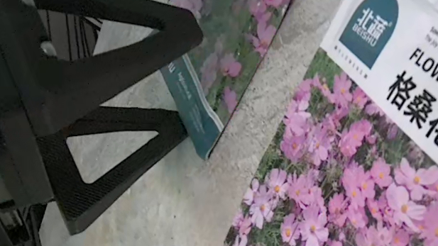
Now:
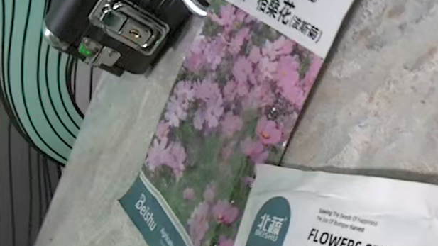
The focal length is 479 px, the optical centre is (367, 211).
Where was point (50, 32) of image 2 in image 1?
out of view
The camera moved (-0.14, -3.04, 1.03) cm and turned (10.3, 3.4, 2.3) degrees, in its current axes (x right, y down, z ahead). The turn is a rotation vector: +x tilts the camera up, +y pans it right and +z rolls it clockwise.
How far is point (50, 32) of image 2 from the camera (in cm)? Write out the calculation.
In image 1: out of view, so can't triangulate
Depth ≈ 29.9 cm
